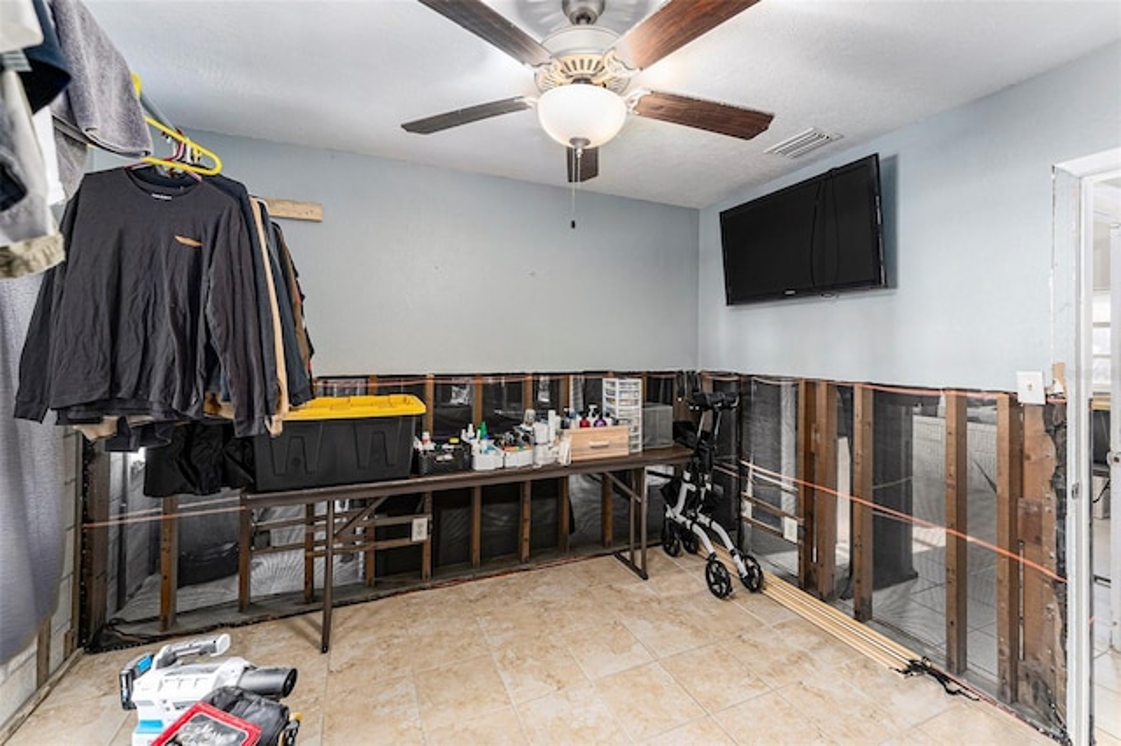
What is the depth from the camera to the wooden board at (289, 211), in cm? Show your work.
Edge pixels: (266, 207), (322, 213)
Physical size across the view ~ 32.5 cm
Size in pixels = sqrt((322 - 266)**2 + (213 - 207)**2) = 56 px
Focal length ~ 490 px
Distance = focal length * physical size / size in pixels = 490 * 32.5 / 56 = 284.4 cm
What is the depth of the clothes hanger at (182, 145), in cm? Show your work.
Edge pixels: (131, 78), (222, 170)
Physical size across the view ~ 42.6 cm
Size in pixels = sqrt((222 - 131)**2 + (170 - 78)**2) = 129 px
Distance = focal length * physical size / size in pixels = 490 * 42.6 / 129 = 161.8 cm
